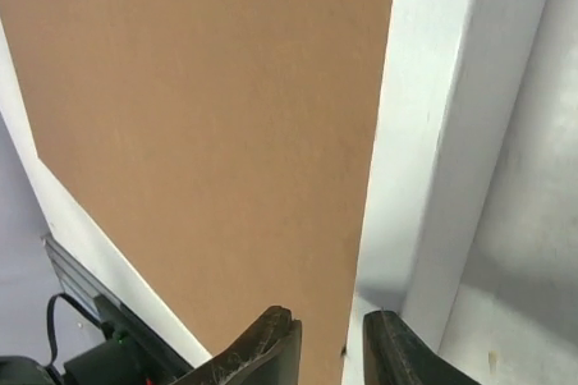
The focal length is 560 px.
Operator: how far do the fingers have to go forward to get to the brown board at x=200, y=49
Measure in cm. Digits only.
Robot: 8.0
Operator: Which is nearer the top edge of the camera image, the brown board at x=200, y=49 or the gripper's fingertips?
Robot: the brown board at x=200, y=49
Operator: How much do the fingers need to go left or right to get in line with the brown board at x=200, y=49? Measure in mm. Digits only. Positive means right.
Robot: -42
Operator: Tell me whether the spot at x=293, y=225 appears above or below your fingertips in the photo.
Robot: above
